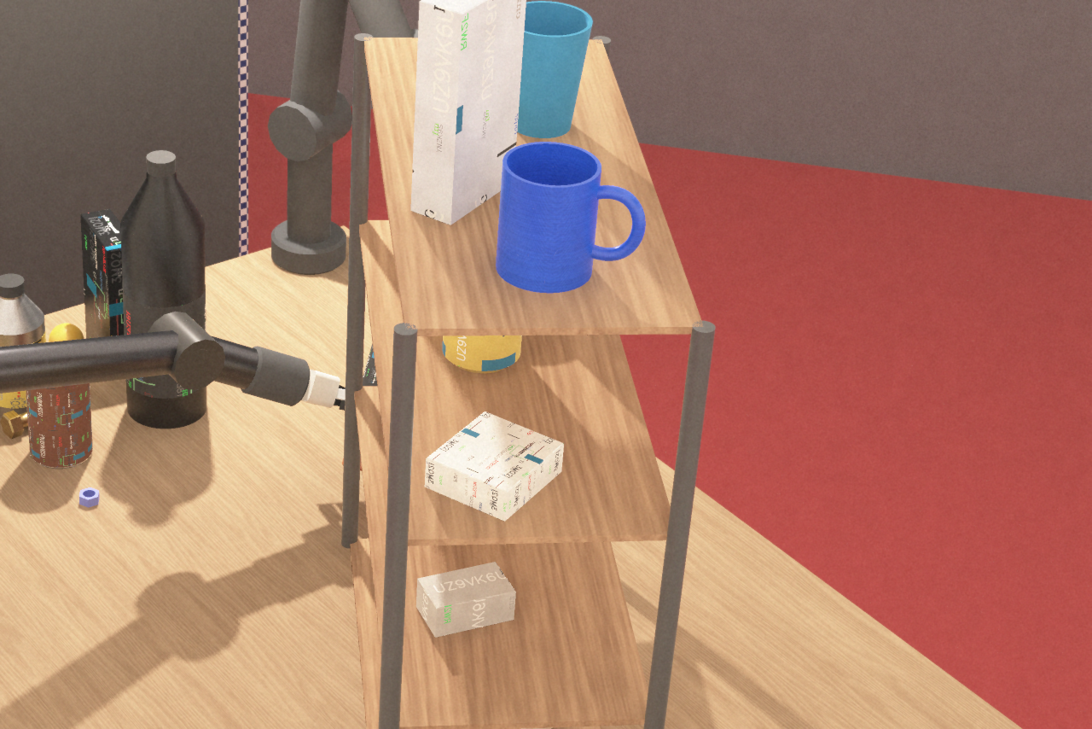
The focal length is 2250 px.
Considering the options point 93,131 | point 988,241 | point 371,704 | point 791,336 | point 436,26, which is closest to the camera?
point 436,26

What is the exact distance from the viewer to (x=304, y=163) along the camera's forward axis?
270.4cm

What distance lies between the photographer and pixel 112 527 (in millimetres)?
2306

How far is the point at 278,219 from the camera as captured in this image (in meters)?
4.589

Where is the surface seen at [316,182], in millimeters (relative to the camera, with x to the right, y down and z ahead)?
(-277, -220, 2720)

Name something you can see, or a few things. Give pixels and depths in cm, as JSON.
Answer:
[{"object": "cup", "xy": [551, 67], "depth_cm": 182.3}, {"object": "nut", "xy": [89, 497], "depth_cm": 233.1}]

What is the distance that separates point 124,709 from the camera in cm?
207.4

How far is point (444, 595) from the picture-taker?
6.198 feet

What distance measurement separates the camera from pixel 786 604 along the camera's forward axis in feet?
7.465

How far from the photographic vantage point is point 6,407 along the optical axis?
8.040 feet

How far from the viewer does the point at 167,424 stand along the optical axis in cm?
246.1

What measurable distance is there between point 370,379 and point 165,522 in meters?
0.258

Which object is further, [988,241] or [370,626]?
[988,241]

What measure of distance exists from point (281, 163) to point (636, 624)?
8.978 ft

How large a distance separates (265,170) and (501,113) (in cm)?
308.9

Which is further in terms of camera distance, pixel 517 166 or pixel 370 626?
pixel 370 626

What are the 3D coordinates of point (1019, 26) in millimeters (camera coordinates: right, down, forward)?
(995, -710, 4731)

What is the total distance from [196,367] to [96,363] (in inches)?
4.67
